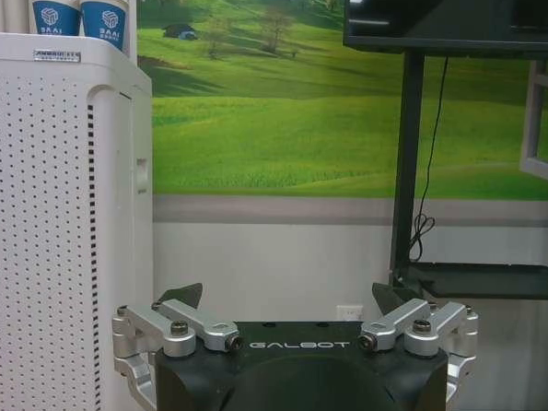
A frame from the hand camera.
Tell me how far into the scene the spot at (497, 201) sits, measured from the camera. I need it in m.
=> Around 1.141 m
How far does the camera sit from the spot at (32, 233)? I need it in m.
=> Around 0.583 m
Need to know the nearer one: the spot at (169, 181) or the spot at (371, 23).
=> The spot at (371, 23)
What is the Euclidean distance between the spot at (495, 335) and the spot at (32, 233)? I need it in m.
=> Around 1.338 m
What's the z-distance of the spot at (317, 30) from the camera? I need it in m.
=> Around 1.045 m
What's the camera's distance to the spot at (495, 335)? I need it in m.
=> Around 1.199 m
How long would a straight line from the spot at (317, 30) to the spot at (497, 201) be? I need it in m.
=> Around 0.761 m
How far are the spot at (371, 23) and the spot at (169, 181) from each other? I need it in m.
=> Around 0.674 m
